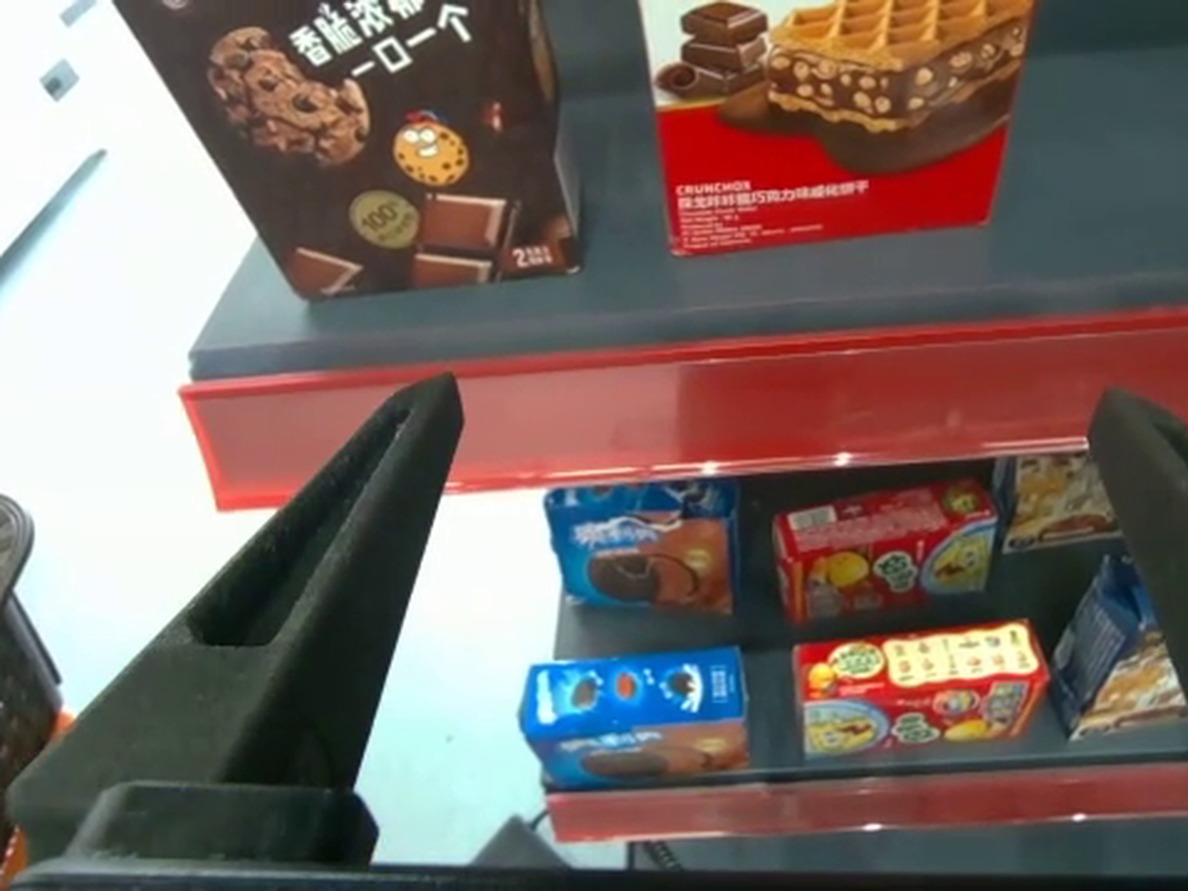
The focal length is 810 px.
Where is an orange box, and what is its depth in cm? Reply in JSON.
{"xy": [939, 684], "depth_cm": 46.5}
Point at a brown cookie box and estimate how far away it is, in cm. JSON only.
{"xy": [300, 110], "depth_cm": 19.7}
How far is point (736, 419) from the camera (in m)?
0.229
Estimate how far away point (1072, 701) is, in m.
0.496
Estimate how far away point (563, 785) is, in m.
0.515
